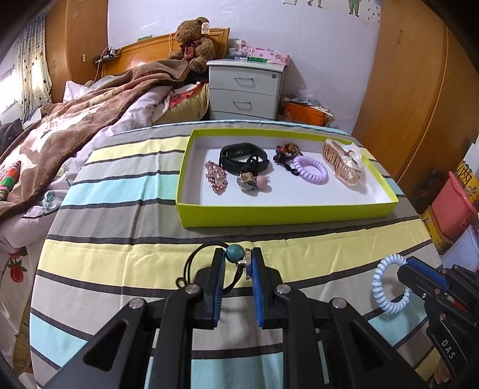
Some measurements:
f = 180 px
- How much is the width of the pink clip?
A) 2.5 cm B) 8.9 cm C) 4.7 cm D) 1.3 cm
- A
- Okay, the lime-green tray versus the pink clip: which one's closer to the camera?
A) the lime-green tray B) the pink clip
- A
